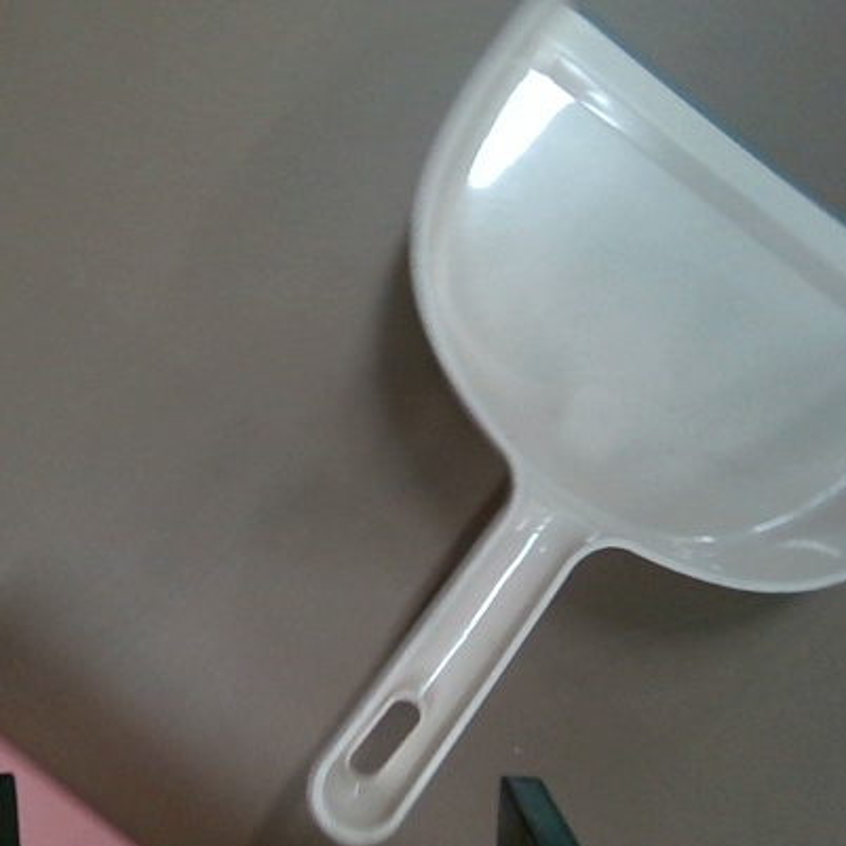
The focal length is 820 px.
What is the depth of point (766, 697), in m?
0.328
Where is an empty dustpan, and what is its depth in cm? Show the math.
Location: (682, 359)
Opposite edges: (310, 807), (790, 187)
Span in the image = √((790 − 310)² + (807 − 187)²) = 784 px
Physical span ≈ 31.0 cm
Distance = focal length × physical span / span in the image = 820 × 31.0 / 784 = 32.4 cm
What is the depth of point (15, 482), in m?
0.337
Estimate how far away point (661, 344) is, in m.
0.320
